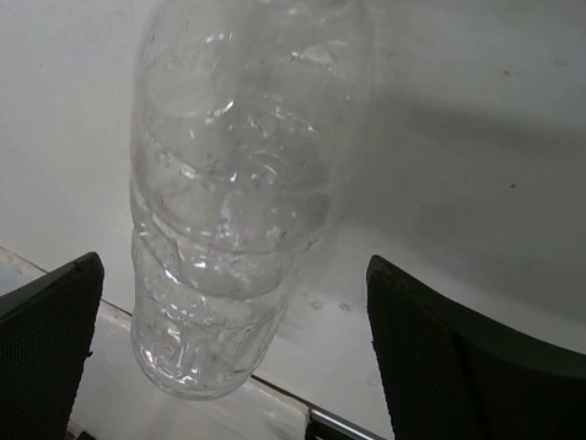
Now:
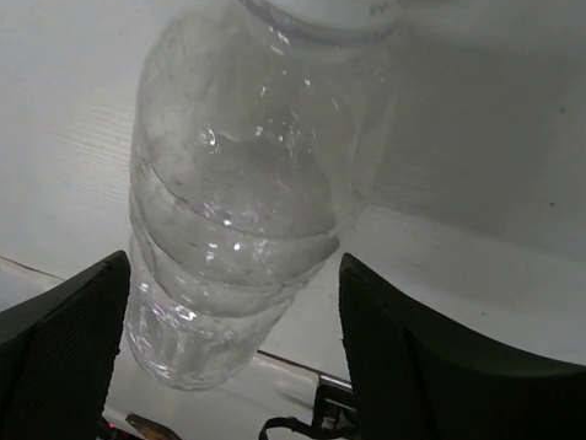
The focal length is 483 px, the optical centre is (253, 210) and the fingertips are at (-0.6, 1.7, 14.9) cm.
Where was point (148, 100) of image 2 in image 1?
[145, 66]
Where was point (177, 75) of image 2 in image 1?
[171, 41]
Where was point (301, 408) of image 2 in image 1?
out of view
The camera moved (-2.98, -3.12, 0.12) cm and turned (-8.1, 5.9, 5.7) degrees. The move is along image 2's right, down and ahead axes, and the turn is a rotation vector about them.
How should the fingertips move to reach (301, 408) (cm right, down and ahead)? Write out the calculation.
Match in image 1: out of view, so can't triangulate
Depth ≈ 37.2 cm
Right of the camera ≈ 3.7 cm
Down from the camera ≈ 15.4 cm
From the fingertips = (right, down, depth) − fingertips = (3.7, 15.4, 37.2) − (-0.6, 1.7, 14.9) = (4.3, 13.7, 22.3) cm
Between the fingers? no
